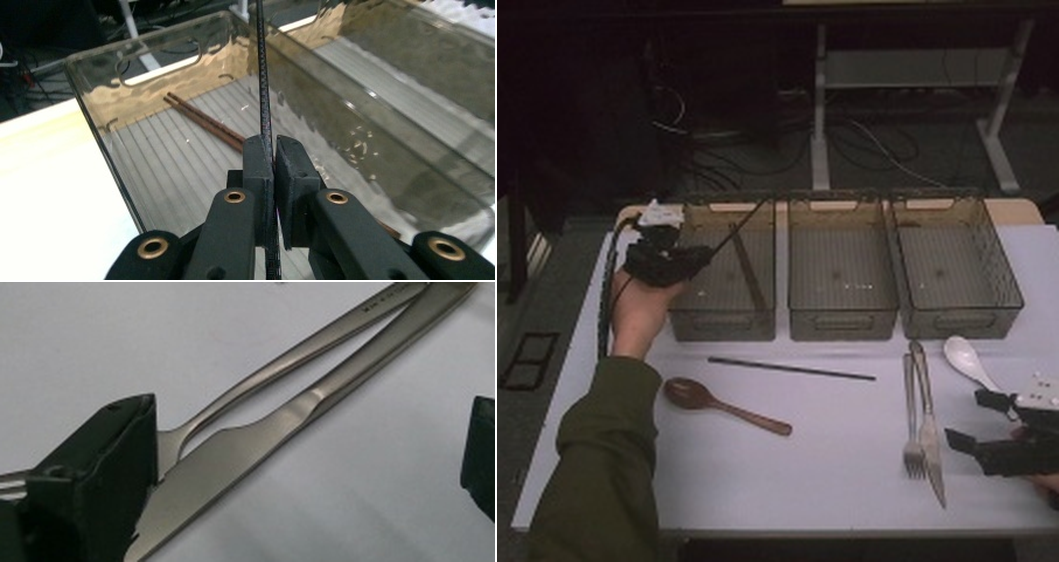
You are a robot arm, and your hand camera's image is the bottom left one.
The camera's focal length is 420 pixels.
**Question:** Can you tell how far the fork at (294, 362) is from the camera?
a. 0.168 m
b. 0.244 m
**Answer:** a

**Question:** Can you tell how far the knife at (323, 394) is from the camera?
a. 0.299 m
b. 0.154 m
**Answer:** b

**Question:** Can you tell how far point (180, 334) is from the camera?
a. 0.192 m
b. 0.325 m
**Answer:** a

